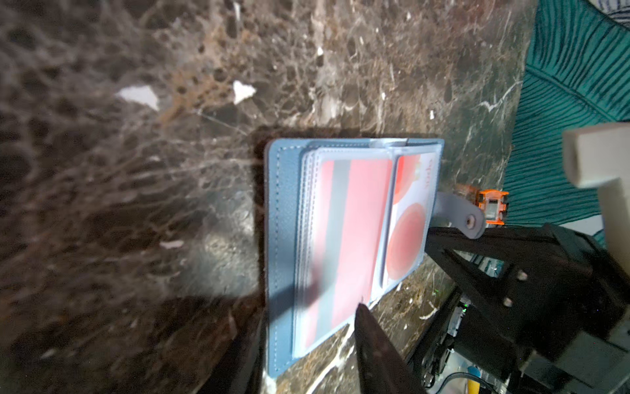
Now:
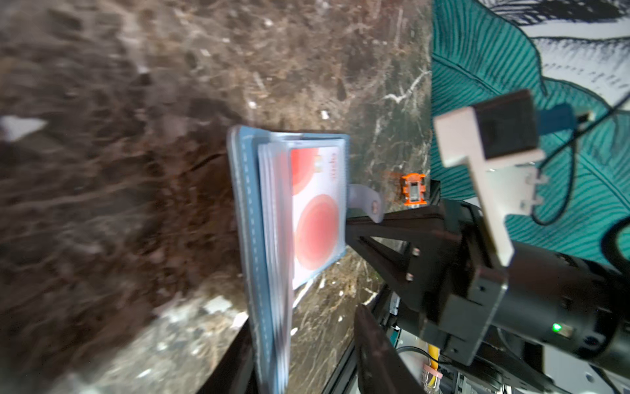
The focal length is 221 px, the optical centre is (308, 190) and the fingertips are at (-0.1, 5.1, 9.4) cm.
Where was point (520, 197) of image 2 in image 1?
out of view
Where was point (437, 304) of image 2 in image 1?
[549, 338]
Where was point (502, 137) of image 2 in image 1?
out of view
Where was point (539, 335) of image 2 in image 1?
out of view
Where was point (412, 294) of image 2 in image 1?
[509, 321]
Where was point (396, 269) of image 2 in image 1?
[484, 290]
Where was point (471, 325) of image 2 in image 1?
[605, 371]
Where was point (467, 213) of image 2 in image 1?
[585, 244]
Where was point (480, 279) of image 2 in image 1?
[628, 322]
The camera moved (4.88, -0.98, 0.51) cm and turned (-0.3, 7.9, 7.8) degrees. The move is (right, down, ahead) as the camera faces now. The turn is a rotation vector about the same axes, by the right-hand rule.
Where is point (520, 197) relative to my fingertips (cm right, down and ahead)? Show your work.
Same point in image 1: out of view, so can't triangulate
Depth by eye ≈ 13.7 cm
Right of the camera = (x − centre x) × depth / focal length = (520 − 308) × 13.7 / 221 = 13.1 cm
Down from the camera = (y − centre y) × depth / focal length = (197 − 190) × 13.7 / 221 = 0.4 cm
From the fingertips = (right, down, depth) − fingertips = (13.1, 0.4, 13.7) − (-0.1, 5.1, 9.4) = (13.2, -4.7, 4.3) cm
Would closing now pinch that exact spot? no
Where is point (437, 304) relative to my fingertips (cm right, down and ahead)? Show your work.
Same point in image 1: (549, 338)
Lens distortion: small
Corrected for the turn = (549, 338) rotated by (0.3, -7.9, -7.8) degrees = (505, 290)
Parallax in x = 505 − 437 = 68 px
Pixels from centre = 505 − 308 = 197 px
Depth = (focal length × move right − pixels from centre × move ahead) / parallax = (221 × 4.88 − 197 × 0.51) / 68 = (1078.48 − 100.47) / 68 = 978.01 / 68 = 14.4 cm
Right of the camera ≈ 8.5 cm
Down from the camera ≈ 7.0 cm
From the fingertips = (right, down, depth) − fingertips = (8.5, 7.0, 14.4) − (-0.1, 5.1, 9.4) = (8.6, 1.9, 5.0) cm
Would closing now pinch that exact spot? no
